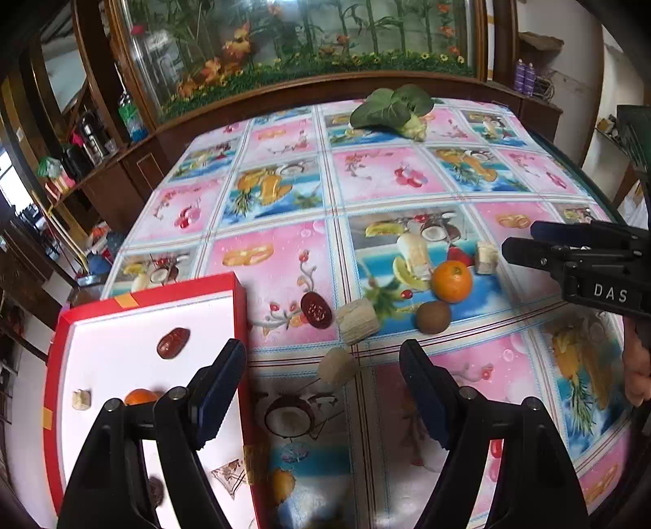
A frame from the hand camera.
sensor-to-point 436,396 distance (cm) = 7
depth at point 432,114 (cm) = 39
point 365,381/point 246,247 closer to camera = point 365,381
viewer distance to point 208,279 (cm) = 18
